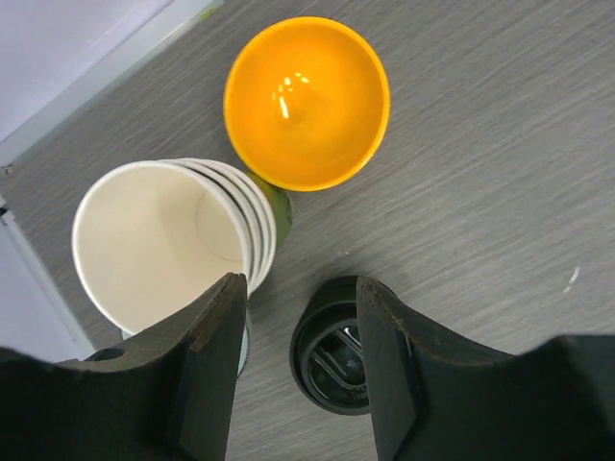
Question: How wide is the orange bowl, for grasping purposes (millimeters)?
Answer: About 112 millimetres across.

Question: The orange bowl is how far from the camera (millimeters)?
Answer: About 284 millimetres from the camera.

